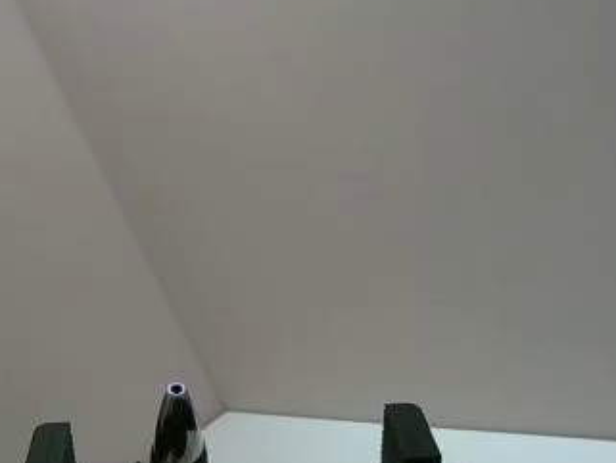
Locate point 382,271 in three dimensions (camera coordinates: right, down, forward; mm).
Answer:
(60, 33, 640)

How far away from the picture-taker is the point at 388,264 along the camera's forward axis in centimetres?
63.1

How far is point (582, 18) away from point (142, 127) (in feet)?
1.521

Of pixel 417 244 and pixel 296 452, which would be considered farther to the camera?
pixel 296 452

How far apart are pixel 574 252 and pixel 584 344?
0.232 feet

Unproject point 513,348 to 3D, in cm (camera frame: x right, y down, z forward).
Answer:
(15.0, 8.6, 58.3)

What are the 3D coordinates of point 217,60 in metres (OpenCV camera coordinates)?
(-0.078, -0.146, 0.641)

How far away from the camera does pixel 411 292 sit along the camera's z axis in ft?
2.065

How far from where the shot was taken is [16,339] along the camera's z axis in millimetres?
697

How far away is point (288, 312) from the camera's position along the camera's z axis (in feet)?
2.455

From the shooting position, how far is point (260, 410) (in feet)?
2.854

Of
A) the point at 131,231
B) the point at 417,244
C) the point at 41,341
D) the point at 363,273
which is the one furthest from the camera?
the point at 131,231

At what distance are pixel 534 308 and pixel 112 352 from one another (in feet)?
1.407

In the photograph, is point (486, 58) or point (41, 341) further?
point (41, 341)

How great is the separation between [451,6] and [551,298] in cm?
20.9

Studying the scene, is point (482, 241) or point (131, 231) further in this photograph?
point (131, 231)

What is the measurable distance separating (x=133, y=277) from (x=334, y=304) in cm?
23.7

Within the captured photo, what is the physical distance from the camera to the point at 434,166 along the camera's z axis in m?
0.557

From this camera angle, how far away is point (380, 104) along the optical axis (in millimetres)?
563

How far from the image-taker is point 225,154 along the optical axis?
27.42 inches

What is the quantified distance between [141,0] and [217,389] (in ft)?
1.551

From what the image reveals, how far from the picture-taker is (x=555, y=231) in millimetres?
514

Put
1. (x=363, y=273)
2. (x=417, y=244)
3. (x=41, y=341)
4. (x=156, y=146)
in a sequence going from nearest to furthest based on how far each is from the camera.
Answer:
(x=417, y=244) → (x=363, y=273) → (x=41, y=341) → (x=156, y=146)
